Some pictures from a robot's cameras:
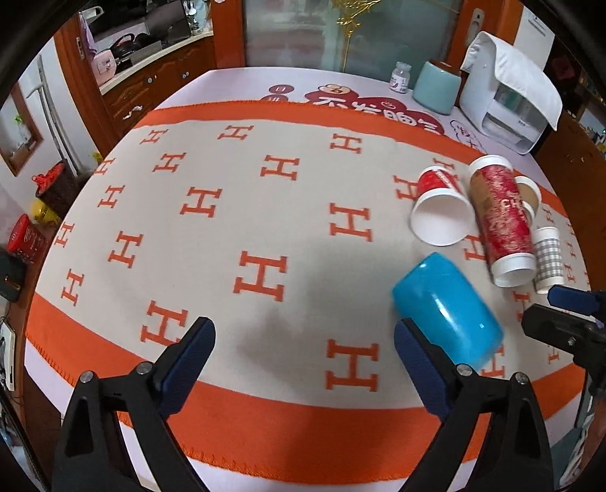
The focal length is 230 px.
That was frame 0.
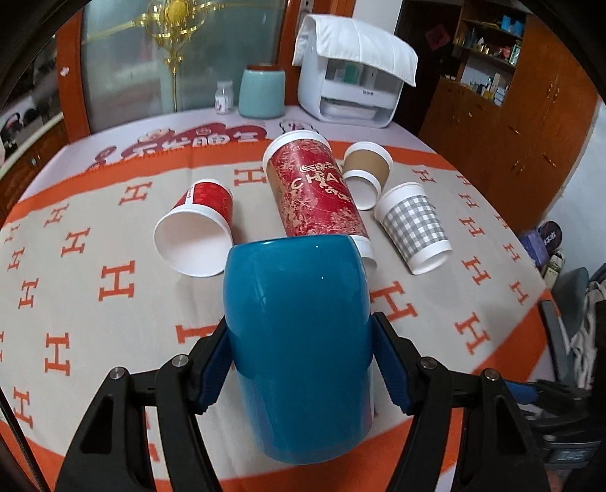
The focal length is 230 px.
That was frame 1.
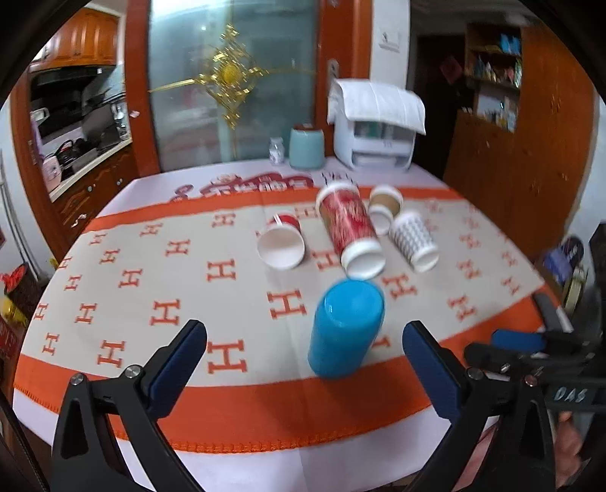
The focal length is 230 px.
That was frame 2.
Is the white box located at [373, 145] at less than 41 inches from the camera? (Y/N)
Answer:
Y.
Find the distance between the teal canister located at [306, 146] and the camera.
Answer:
23.9 inches.
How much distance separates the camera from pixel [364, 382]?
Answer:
8.4 inches.
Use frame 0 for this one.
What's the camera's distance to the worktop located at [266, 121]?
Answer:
12.7 inches.
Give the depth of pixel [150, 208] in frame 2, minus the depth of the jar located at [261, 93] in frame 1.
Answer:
3.1 inches.
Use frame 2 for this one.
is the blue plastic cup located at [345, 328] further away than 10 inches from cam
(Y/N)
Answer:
N.
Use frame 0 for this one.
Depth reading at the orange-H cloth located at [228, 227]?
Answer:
8.9 inches.
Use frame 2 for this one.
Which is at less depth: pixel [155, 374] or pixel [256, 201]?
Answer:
Pixel [155, 374].
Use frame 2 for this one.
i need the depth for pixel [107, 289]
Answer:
11.3 inches.
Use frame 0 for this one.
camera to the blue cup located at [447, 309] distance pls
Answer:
5.6 inches.
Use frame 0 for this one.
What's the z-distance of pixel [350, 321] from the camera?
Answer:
7.4 inches.
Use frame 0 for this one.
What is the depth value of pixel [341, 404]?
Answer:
6.1 inches.
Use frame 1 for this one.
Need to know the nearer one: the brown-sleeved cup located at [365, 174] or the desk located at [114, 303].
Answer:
The desk.
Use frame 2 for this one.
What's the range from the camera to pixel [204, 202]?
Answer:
19.5 inches.
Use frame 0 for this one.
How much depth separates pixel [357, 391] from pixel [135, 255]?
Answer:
1.8 inches.
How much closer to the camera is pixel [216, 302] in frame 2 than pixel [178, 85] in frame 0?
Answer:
33.5 inches.
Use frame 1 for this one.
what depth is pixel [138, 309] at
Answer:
6.3 inches.
